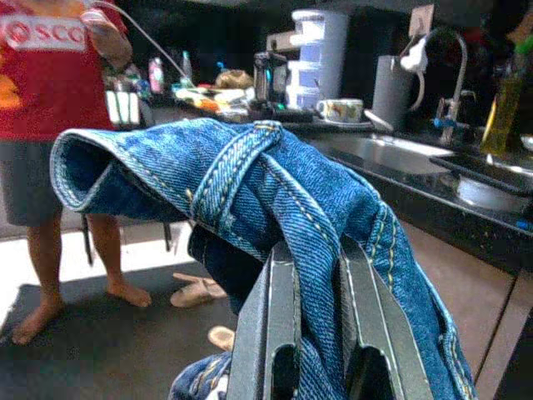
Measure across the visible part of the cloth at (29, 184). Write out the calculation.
Physical size: about 25.6 cm
Edges: (23, 142), (35, 226)
Size in the image = sqrt((35 - 23)^2 + (226 - 142)^2) = 85 px
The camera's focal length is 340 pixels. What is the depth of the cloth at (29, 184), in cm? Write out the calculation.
Depth = focal length * physical size / size in the image = 340 * 25.6 / 85 = 102.4 cm
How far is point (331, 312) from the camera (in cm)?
8.2
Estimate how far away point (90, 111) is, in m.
1.016
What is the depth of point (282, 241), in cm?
9.9
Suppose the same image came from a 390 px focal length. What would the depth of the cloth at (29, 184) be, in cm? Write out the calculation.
Depth = focal length * physical size / size in the image = 390 * 25.6 / 85 = 117.5 cm
